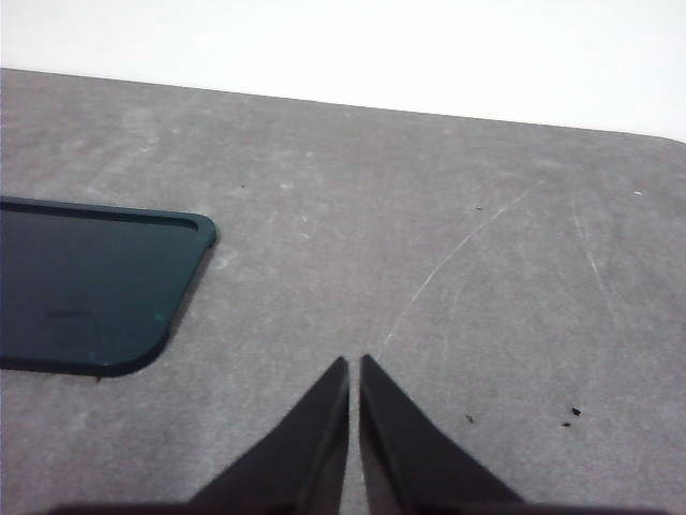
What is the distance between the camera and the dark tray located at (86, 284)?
30.8 centimeters
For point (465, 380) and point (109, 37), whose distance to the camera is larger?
point (109, 37)
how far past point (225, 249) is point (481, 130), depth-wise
29.0 centimeters
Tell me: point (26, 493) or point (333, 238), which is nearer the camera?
point (26, 493)
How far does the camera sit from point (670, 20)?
60.5 centimeters
